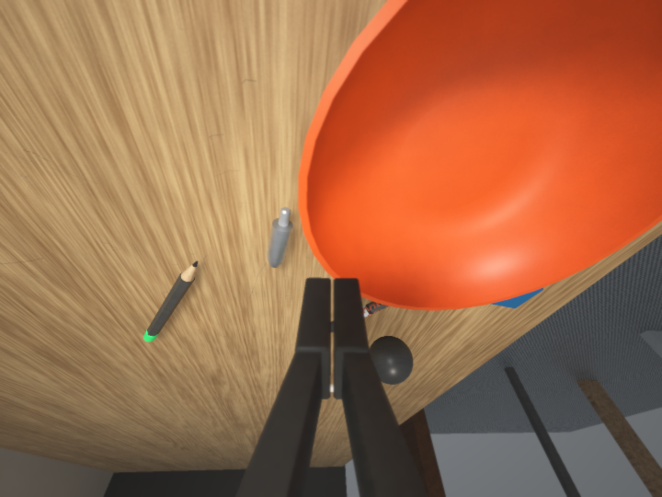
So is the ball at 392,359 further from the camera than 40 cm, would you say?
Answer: nope
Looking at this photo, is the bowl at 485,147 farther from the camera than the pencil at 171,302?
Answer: nope
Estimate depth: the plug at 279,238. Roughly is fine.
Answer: 14 cm
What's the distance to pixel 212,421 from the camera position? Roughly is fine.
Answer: 47 cm
